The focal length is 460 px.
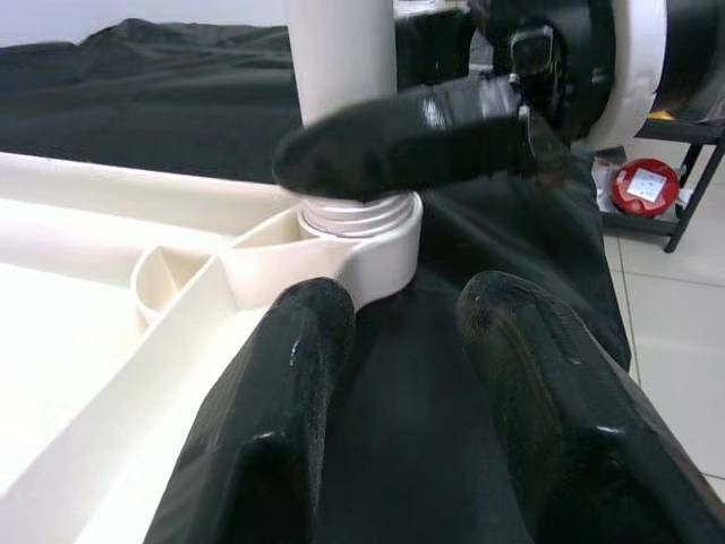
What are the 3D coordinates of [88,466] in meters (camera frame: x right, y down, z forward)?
(-0.073, 0.051, 0.122)

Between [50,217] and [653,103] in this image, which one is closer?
[653,103]

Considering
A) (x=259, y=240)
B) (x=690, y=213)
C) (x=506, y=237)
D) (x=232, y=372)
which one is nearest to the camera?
(x=232, y=372)

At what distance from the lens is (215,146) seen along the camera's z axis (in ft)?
0.99

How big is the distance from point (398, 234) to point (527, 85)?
0.07m

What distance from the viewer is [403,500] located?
138 millimetres

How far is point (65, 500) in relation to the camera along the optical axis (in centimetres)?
11.6

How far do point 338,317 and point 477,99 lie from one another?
3.04 inches

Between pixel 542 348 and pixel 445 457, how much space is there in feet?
0.31

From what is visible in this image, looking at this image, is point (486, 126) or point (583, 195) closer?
point (486, 126)

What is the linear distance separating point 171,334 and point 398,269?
86 millimetres

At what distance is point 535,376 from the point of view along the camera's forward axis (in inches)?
2.59

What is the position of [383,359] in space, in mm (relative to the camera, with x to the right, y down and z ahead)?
(7, 34, 179)

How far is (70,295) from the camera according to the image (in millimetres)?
207

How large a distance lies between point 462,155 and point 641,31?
0.177ft

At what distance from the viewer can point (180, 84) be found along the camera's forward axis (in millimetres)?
386

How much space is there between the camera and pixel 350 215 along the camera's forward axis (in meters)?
0.16

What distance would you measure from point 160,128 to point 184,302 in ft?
0.73

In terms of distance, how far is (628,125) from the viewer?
0.14 m

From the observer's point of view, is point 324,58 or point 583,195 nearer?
point 324,58

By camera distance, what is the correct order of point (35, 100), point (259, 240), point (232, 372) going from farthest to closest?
point (35, 100)
point (259, 240)
point (232, 372)

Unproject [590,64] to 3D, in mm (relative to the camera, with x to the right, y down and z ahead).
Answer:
(62, -57, 128)

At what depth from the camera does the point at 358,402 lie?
6.49 inches
